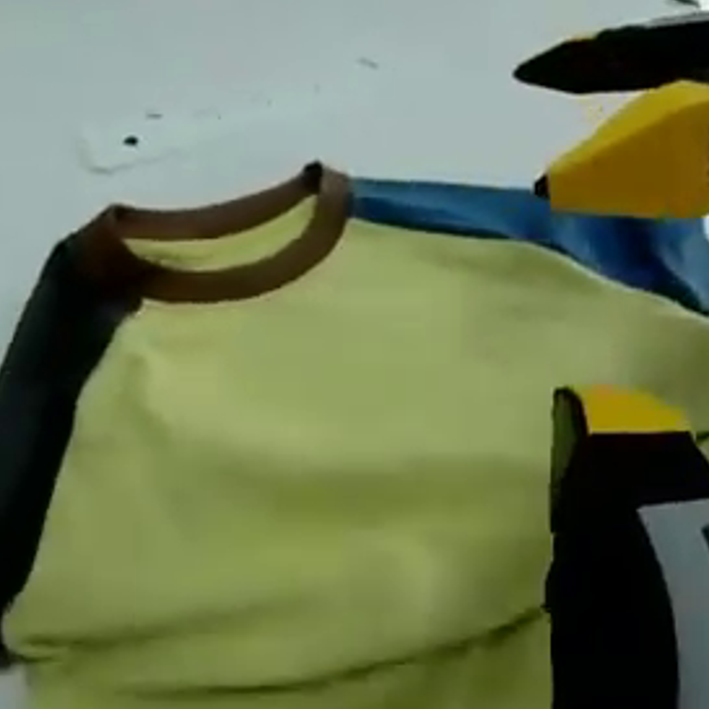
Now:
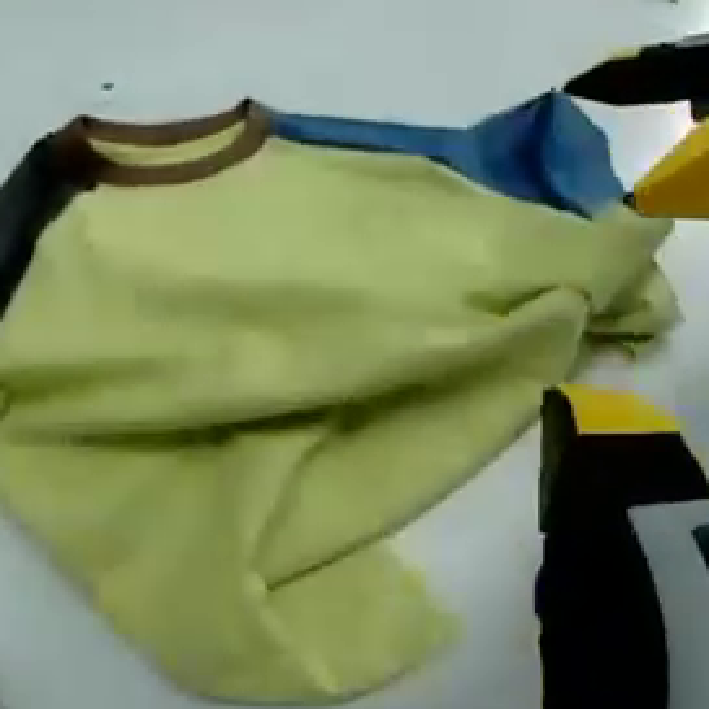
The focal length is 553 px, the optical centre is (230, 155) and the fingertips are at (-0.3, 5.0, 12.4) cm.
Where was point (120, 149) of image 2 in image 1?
[167, 248]
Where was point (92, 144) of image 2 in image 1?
[130, 245]
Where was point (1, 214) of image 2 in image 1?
[26, 358]
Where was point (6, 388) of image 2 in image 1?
[70, 642]
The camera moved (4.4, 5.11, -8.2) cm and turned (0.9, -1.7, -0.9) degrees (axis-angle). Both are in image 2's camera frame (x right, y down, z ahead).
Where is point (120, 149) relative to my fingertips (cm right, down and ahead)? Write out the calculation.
Match in image 1: (167, 248)
Lens distortion: small
Without the rotation = (167, 248) rotated by (-0.9, 1.7, 0.9) degrees = (182, 256)
Parallax in y = 256 - 149 = 107 px
Pixels from centre = 256 - 155 = 101 px
Depth = (focal length * move down - pixels from centre * move ahead) / parallax = (553 * 5.11 - 101 * (-8.2)) / 107 = (2825.83 - (-828.2)) / 107 = 3654.03 / 107 = 34.1 cm
Right of the camera = (x - centre x) * depth / focal length = (120 - 230) * 34.1 / 553 = -6.8 cm
Down from the camera = (y - centre y) * depth / focal length = (149 - 155) * 34.1 / 553 = -0.4 cm
Offset = (right, down, depth) - fingertips = (-6.8, -0.4, 34.1) - (-0.3, 5.0, 12.4) = (-6.5, -5.4, 21.7) cm
Between the fingers? no
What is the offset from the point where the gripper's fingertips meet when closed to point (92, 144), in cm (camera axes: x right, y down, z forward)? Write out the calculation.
Match in image 1: (130, 245)
Lens distortion: small
Without the rotation = (130, 245) rotated by (-0.9, 1.7, 0.9) degrees = (145, 252)
Parallax in y = 252 - 144 = 108 px
Pixels from centre = 252 - 155 = 97 px
Depth = (focal length * move down - pixels from centre * move ahead) / parallax = (553 * 5.11 - 97 * (-8.2)) / 108 = (2825.83 - (-795.4)) / 108 = 3621.23 / 108 = 33.5 cm
Right of the camera ~ -8.6 cm
Down from the camera ~ -0.7 cm
Offset = (right, down, depth) - fingertips = (-8.6, -0.7, 33.5) - (-0.3, 5.0, 12.4) = (-8.3, -5.7, 21.1) cm
Between the fingers? no
